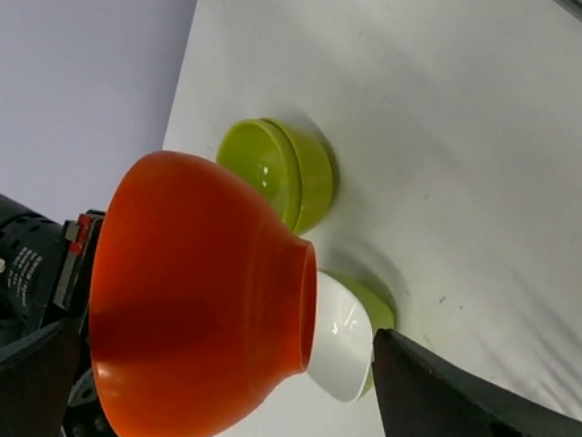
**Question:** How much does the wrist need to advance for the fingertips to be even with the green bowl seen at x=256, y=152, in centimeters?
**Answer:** 30.4 cm

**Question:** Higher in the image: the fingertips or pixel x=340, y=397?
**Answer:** the fingertips

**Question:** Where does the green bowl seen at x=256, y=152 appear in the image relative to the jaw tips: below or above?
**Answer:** above

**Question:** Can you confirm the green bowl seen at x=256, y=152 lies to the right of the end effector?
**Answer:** yes

